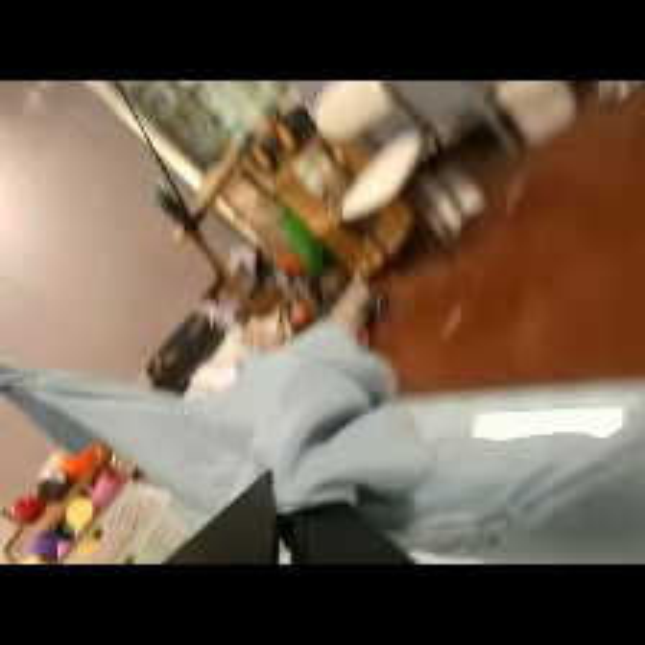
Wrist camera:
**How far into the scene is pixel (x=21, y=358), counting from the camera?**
163.7 in

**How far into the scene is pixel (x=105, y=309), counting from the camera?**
172.9 in

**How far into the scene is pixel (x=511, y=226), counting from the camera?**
117.6 in

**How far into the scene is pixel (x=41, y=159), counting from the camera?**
162.1 in

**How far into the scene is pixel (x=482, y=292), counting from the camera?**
111.9 in

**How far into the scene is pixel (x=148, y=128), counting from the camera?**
172.8 in

